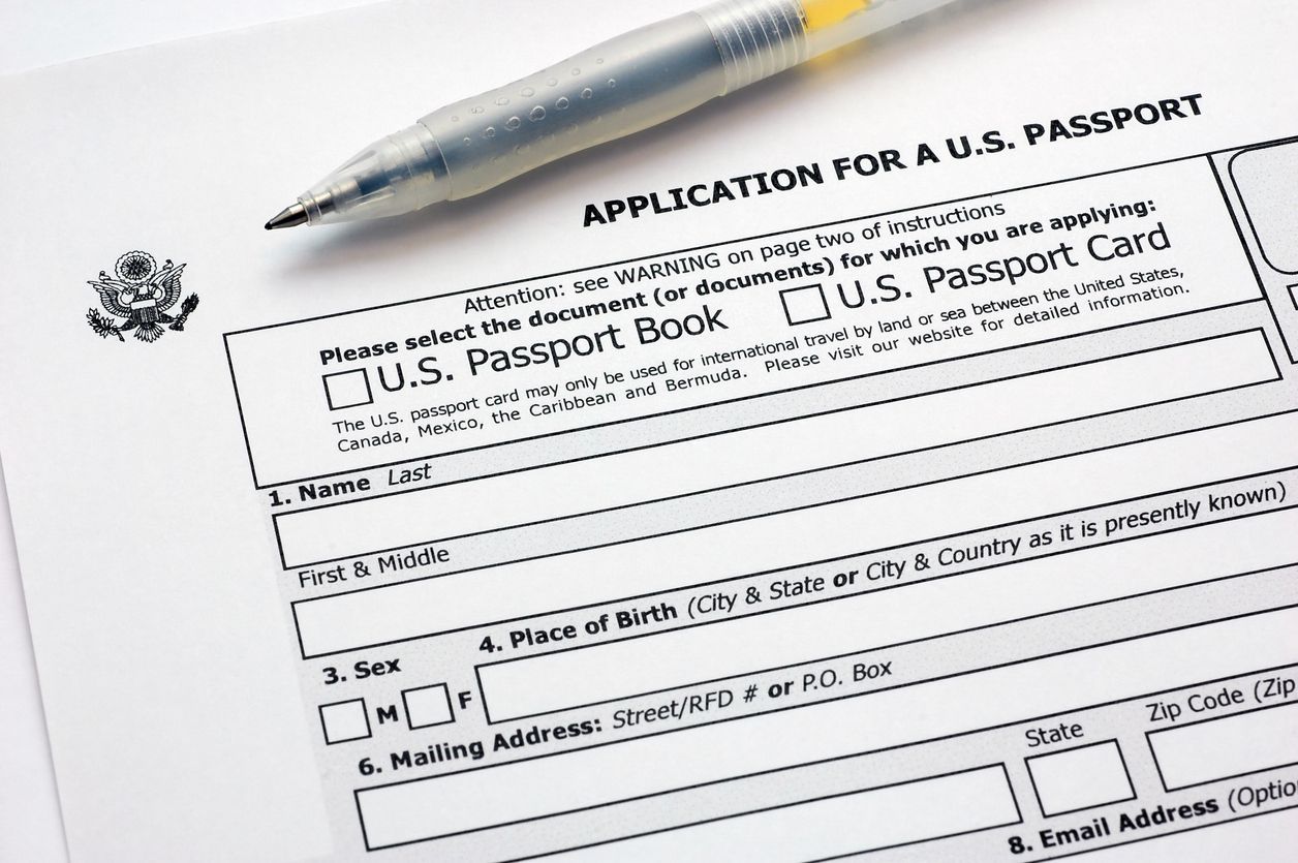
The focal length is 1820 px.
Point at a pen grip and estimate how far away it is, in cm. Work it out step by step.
Pixel: (578, 104)
Edge pixels: (442, 156), (718, 47)
Apparent size = sqrt((718 - 442)^2 + (156 - 47)^2) = 297 px
Real size ≈ 4.0 cm
Depth = focal length * real size / apparent size = 1820 * 4.0 / 297 = 24.5 cm
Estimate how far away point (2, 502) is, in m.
0.234
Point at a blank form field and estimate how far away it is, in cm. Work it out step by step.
Pixel: (774, 447)
Edge pixels: (283, 540), (1272, 361)
Apparent size = sqrt((1272 - 283)^2 + (540 - 361)^2) = 1005 px
Real size ≈ 13.2 cm
Depth = focal length * real size / apparent size = 1820 * 13.2 / 1005 = 23.9 cm
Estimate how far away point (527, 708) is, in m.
0.228
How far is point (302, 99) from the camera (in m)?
0.254
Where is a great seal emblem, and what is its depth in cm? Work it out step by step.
Pixel: (140, 299)
Edge pixels: (86, 313), (196, 294)
Apparent size = sqrt((196 - 86)^2 + (313 - 294)^2) = 112 px
Real size ≈ 1.5 cm
Depth = focal length * real size / apparent size = 1820 * 1.5 / 112 = 24.4 cm
